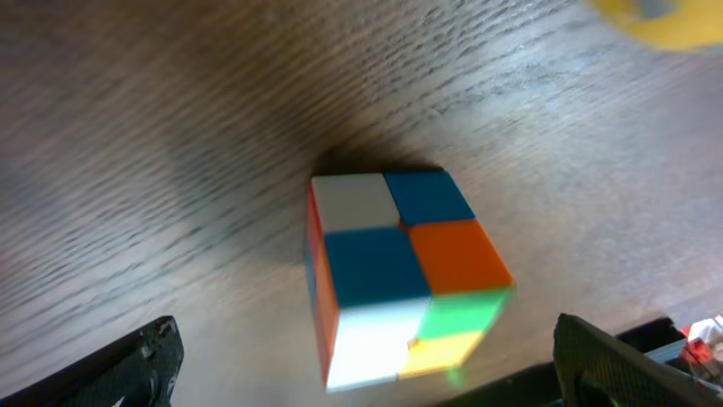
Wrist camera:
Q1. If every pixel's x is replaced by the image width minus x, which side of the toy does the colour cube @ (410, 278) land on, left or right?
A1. right

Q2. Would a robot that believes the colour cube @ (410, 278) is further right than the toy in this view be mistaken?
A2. yes

